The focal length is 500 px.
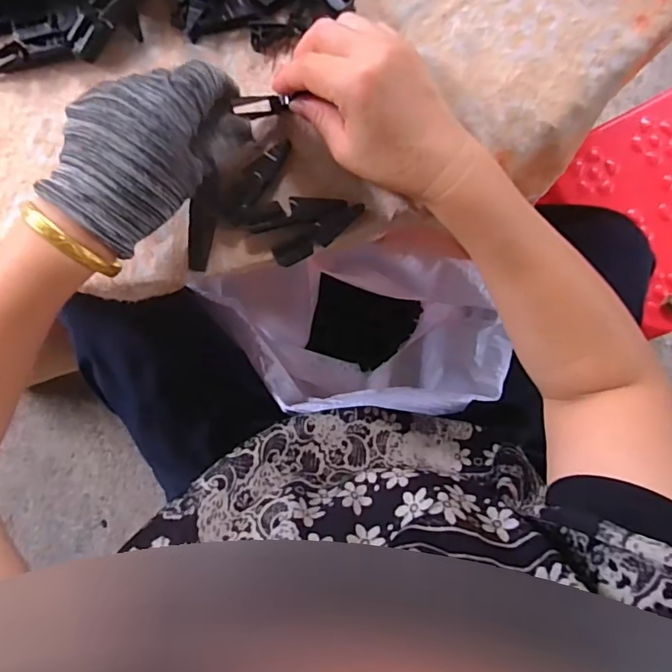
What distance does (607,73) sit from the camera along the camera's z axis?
322mm

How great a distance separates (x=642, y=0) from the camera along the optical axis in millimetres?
315

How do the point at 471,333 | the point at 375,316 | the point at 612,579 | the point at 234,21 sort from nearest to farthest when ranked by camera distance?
1. the point at 612,579
2. the point at 234,21
3. the point at 471,333
4. the point at 375,316

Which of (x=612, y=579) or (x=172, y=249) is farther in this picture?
(x=172, y=249)

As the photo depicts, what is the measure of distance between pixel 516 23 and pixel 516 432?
0.344 metres

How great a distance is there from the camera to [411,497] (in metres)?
0.316

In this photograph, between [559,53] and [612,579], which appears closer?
[612,579]

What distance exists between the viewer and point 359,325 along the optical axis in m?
0.964

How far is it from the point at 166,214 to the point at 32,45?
0.163 meters

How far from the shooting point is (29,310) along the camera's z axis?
268 mm

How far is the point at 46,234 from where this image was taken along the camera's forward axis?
10.20 inches

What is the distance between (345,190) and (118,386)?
28.0 cm

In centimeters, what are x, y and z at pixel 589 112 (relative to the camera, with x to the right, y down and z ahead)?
(17.2, -15.2, 33.8)

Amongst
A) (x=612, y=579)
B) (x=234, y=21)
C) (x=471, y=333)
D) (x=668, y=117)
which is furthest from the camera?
(x=668, y=117)

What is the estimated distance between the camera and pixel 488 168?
29.4cm

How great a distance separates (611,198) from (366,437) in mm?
447

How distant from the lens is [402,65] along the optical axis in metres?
0.275

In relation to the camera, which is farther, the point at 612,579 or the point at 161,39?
the point at 161,39

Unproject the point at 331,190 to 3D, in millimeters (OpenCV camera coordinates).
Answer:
(-3, -99, 338)

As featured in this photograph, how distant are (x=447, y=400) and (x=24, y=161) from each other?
0.403 metres

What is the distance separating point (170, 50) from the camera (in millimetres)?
334

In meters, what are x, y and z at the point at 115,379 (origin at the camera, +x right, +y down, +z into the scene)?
(-0.201, 0.040, 0.455)

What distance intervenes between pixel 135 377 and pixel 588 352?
1.216ft
